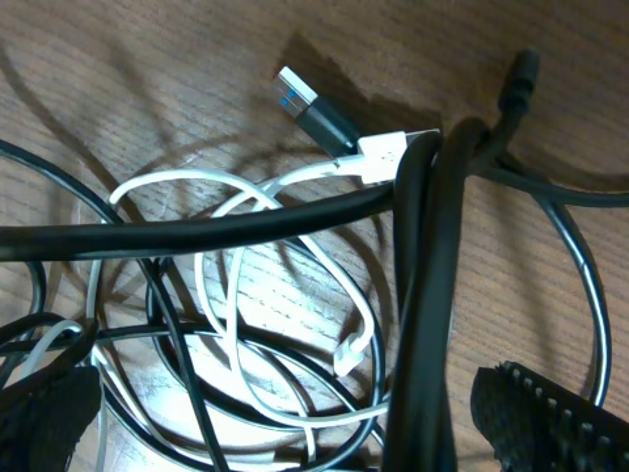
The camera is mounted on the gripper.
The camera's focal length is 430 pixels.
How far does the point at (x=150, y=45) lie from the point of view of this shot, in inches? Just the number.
5.1
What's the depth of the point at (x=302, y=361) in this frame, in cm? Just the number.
16.2
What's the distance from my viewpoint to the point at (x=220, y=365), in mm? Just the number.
169
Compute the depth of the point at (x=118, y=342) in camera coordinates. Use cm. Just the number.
16.8
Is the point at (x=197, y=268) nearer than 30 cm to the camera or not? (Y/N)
Y.
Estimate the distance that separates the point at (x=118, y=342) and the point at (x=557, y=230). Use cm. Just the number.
16.7
